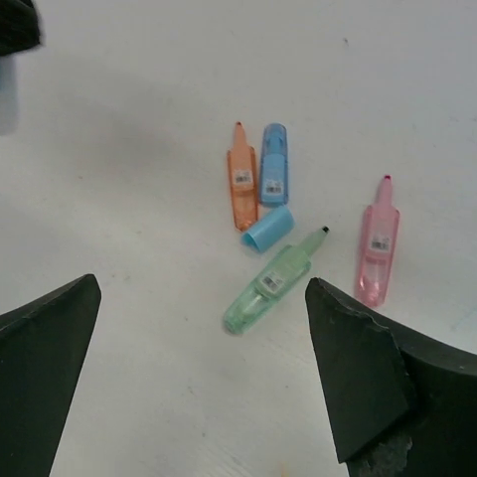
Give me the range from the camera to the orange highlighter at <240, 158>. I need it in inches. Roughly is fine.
~14in.
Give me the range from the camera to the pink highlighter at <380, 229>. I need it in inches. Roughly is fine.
~12in.
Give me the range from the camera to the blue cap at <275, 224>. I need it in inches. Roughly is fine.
~13in.
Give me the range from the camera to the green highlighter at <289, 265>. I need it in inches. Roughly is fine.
~12in.
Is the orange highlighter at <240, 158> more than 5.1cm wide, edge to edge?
No.
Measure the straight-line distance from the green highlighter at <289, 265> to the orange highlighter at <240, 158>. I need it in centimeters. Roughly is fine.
~11cm.
